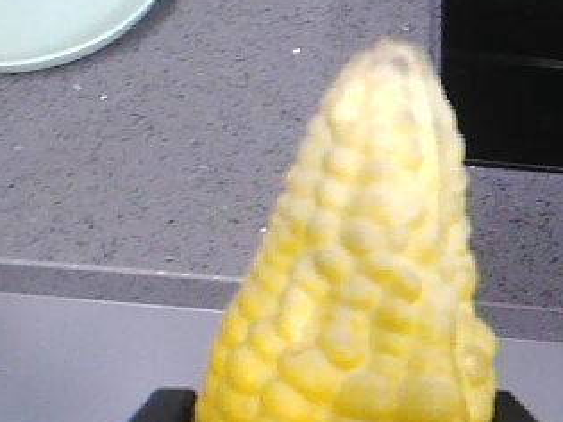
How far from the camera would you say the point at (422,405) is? 0.096 meters
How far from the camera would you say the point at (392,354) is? 0.096 meters
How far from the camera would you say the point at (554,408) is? 0.561 meters
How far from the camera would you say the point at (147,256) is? 0.463 meters
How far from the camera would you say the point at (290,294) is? 0.101 meters
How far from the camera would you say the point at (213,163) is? 0.486 meters
